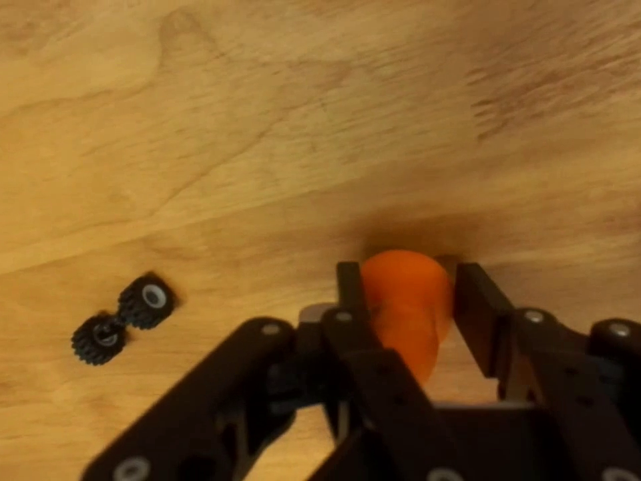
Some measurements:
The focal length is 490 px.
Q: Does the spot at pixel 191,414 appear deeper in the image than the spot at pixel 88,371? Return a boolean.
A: false
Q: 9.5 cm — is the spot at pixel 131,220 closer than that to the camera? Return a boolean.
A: false
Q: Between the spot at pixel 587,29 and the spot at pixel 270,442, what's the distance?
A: approximately 14.2 cm
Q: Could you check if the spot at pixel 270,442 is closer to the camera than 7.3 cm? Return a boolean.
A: false
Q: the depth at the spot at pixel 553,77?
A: approximately 14.8 cm
